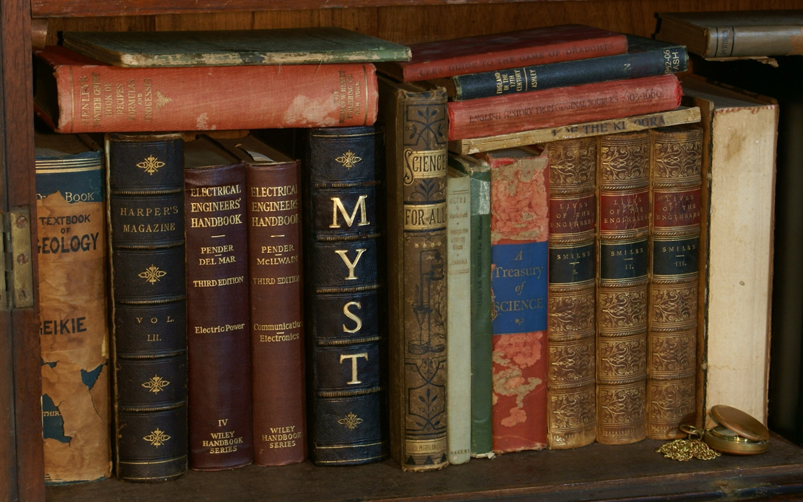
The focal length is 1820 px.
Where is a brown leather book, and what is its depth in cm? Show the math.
Position in the image: (218, 307)
Edges: (208, 138), (223, 468)
Apparent size = √((223 - 208)² + (468 - 138)²) = 330 px
Physical size ≈ 22.7 cm
Distance = focal length × physical size / apparent size = 1820 × 22.7 / 330 = 125.2 cm
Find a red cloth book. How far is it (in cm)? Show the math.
Position in the image: (197, 96)
Edges: (34, 94), (376, 96)
Apparent size = √((376 - 34)² + (96 - 94)²) = 342 px
Physical size ≈ 22.4 cm
Distance = focal length × physical size / apparent size = 1820 × 22.4 / 342 = 119.2 cm
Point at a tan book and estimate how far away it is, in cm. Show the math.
Position in the image: (736, 243)
Edges: (734, 88), (736, 406)
Apparent size = √((736 - 734)² + (406 - 88)²) = 318 px
Physical size ≈ 23.0 cm
Distance = focal length × physical size / apparent size = 1820 × 23.0 / 318 = 131.6 cm
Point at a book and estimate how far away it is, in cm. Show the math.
Position in the image: (414, 273)
Edges: (408, 83), (418, 469)
Apparent size = √((418 - 408)² + (469 - 83)²) = 386 px
Physical size ≈ 26.3 cm
Distance = focal length × physical size / apparent size = 1820 × 26.3 / 386 = 124.0 cm
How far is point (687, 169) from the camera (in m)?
1.291
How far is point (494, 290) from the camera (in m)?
1.276
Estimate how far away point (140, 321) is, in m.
1.227
